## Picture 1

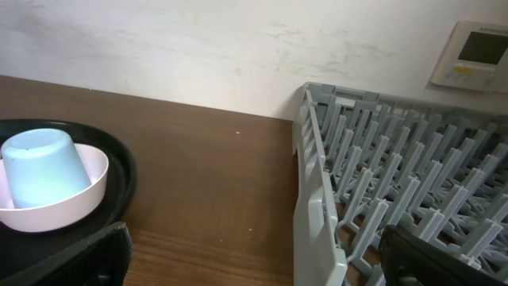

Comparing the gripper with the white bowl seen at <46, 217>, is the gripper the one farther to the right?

yes

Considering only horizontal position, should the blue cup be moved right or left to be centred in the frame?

right

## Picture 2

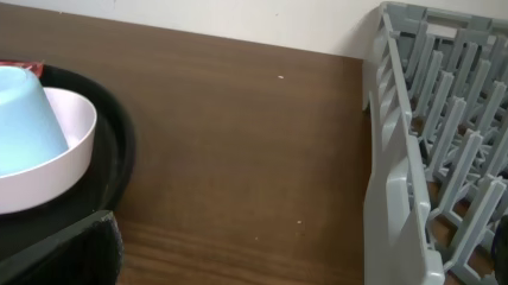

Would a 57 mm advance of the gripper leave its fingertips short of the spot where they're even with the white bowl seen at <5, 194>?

yes

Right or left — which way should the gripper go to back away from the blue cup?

right

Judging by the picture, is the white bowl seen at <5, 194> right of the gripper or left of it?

left

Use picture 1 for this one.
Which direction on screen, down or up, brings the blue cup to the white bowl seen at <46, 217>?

down

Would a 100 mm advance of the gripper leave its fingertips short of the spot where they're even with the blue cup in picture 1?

yes

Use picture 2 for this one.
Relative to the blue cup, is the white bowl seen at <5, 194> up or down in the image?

down

